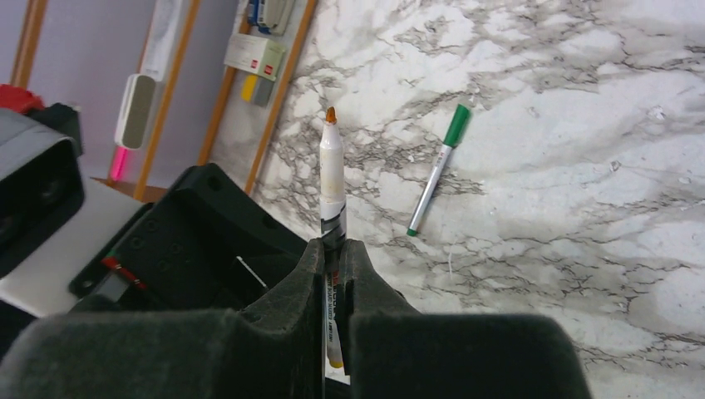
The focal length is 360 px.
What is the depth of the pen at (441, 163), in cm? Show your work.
Physical size ≈ 13.7 cm
Opposite edges: (413, 235), (465, 107)
Size in the image = √((465 - 413)² + (235 - 107)²) = 138 px
Distance from the camera = focal length × physical size / size in the image = 360 × 13.7 / 138 = 35.7 cm
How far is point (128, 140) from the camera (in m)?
0.49
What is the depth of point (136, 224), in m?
0.15
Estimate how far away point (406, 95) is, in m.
0.41
